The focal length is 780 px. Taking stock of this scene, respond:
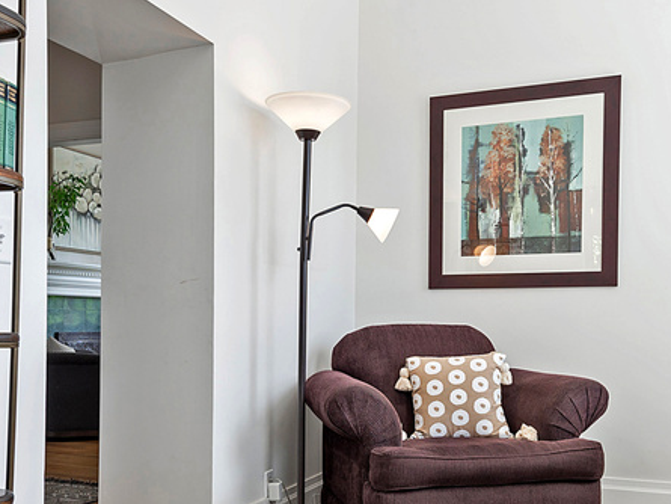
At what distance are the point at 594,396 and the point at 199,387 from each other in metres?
1.53

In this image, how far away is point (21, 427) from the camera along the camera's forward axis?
1990mm

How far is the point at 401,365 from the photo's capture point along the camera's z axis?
3403 mm

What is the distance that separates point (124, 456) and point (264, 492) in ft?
1.93

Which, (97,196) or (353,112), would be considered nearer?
(353,112)

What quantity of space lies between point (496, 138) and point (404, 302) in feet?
3.08

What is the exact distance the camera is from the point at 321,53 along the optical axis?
3889mm

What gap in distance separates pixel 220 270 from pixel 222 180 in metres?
0.34

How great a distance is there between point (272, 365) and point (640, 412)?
5.66 ft

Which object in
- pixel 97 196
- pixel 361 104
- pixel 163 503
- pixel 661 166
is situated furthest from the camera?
pixel 97 196

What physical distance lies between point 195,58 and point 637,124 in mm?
2042

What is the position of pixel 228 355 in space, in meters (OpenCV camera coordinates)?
(-0.40, 0.40, 2.96)

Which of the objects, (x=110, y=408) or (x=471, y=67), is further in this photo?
(x=471, y=67)

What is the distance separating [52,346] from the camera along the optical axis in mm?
5785

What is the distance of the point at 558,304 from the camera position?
3719 mm

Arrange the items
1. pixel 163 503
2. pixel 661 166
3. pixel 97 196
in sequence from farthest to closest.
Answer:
pixel 97 196, pixel 661 166, pixel 163 503

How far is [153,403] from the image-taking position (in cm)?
296

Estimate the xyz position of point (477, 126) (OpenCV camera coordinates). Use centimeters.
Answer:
(71, -62, 395)

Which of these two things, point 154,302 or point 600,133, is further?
point 600,133

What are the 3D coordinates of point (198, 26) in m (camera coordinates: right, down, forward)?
(-0.48, -0.79, 2.90)

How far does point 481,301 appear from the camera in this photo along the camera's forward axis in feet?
12.7

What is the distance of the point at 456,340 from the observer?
3.52m

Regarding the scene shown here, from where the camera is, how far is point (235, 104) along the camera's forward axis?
3.11 metres
